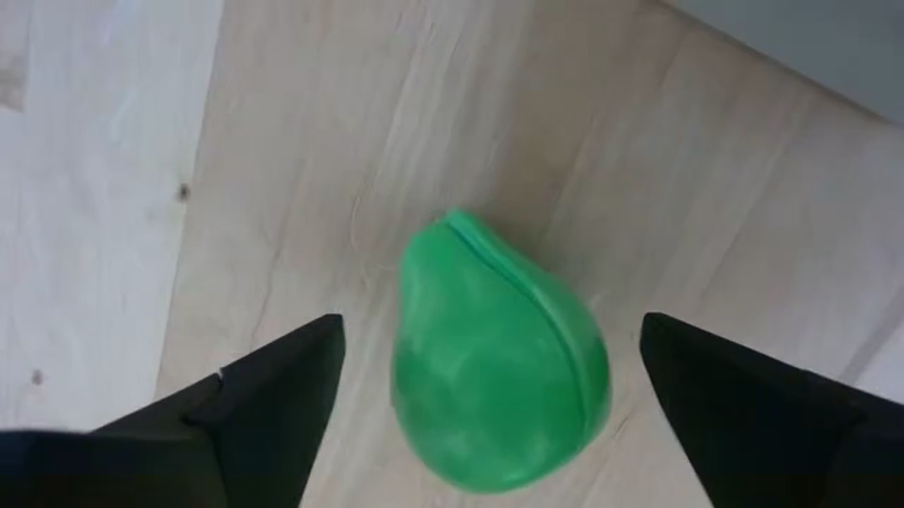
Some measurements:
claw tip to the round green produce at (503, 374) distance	2.1 centimeters.
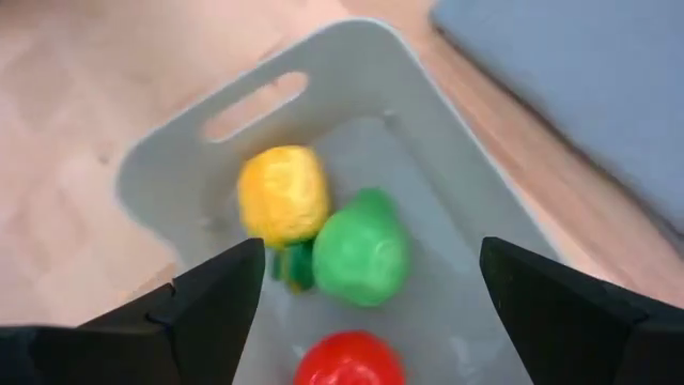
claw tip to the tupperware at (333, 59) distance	9.5 centimeters.
